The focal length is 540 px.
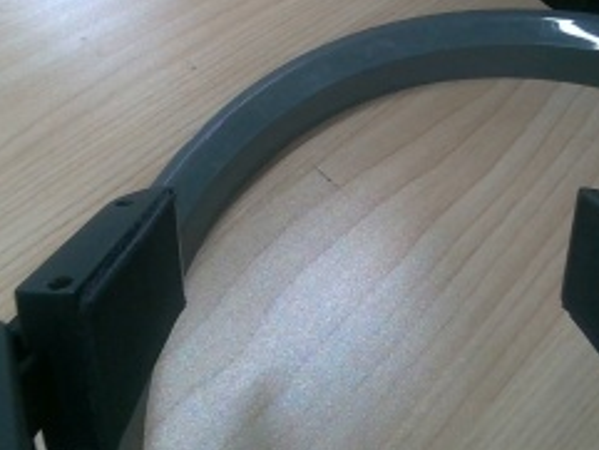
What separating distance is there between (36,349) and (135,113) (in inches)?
5.65

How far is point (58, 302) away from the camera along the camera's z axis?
0.068 metres

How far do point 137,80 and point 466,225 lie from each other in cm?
13.3

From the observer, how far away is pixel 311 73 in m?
0.185

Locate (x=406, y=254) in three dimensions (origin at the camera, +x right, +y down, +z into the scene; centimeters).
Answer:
(3.3, 0.9, 16.4)

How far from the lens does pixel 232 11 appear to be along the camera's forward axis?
0.226m

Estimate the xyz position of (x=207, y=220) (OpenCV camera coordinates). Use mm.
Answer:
(-29, -2, 171)

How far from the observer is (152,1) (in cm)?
23.1

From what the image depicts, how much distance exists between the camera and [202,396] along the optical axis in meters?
0.147

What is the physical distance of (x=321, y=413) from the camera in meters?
0.143

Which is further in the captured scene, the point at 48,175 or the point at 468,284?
the point at 48,175

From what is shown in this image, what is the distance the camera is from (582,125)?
0.184 metres

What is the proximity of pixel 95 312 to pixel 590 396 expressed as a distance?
5.05 inches

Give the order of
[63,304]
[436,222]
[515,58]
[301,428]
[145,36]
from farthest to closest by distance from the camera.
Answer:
[145,36] > [515,58] > [436,222] > [301,428] > [63,304]

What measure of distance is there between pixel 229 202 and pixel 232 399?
6.2 centimetres

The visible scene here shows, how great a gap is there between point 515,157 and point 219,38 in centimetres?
12.4

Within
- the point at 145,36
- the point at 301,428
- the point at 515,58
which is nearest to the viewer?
the point at 301,428

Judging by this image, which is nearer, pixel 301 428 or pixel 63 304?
pixel 63 304

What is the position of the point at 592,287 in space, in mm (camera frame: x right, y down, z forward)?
(50, 11, 91)

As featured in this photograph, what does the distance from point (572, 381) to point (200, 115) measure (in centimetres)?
14.7

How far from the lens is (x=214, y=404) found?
146mm

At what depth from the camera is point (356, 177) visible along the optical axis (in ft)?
0.587

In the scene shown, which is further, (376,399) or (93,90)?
(93,90)
